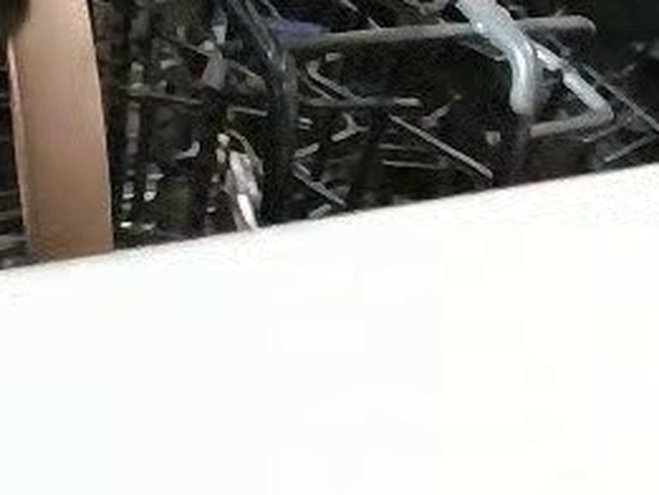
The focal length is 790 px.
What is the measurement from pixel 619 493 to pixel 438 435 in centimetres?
1.3

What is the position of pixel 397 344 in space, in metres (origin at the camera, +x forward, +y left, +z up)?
(0.066, -0.005, -0.008)

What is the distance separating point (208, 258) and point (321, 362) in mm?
13

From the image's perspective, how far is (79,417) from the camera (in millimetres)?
60

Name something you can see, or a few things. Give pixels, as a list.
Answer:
- plate (61, 112)

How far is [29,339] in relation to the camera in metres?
0.064

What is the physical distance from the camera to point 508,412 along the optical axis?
63 mm

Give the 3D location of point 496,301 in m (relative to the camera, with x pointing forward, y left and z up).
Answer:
(0.068, -0.013, -0.004)

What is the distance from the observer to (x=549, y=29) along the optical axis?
5.88 inches

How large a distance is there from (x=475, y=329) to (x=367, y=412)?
12mm

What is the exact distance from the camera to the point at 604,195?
7.1 centimetres

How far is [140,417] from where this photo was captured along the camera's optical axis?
2.38 inches

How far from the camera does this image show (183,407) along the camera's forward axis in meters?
0.061

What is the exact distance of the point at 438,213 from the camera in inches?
2.77
